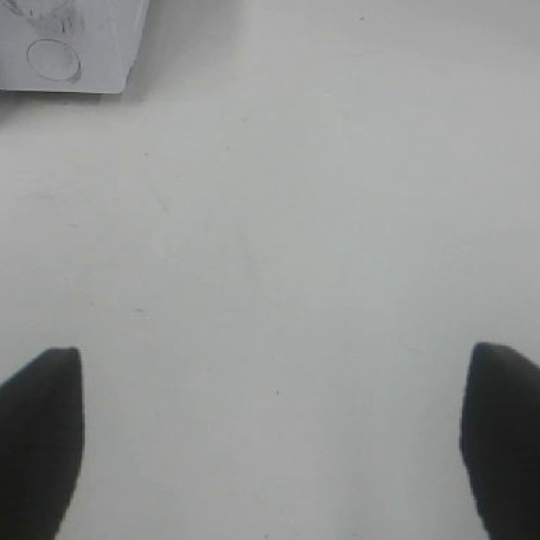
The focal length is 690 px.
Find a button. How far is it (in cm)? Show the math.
Pixel: (53, 60)
Edges: (28, 59), (78, 59)
Apparent size = 78 − 28 = 50 px
Physical size ≈ 3.5 cm
Depth = focal length × physical size / apparent size = 690 × 3.5 / 50 = 48.3 cm
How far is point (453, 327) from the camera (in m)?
0.411
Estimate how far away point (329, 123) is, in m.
0.526
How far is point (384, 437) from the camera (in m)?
0.365
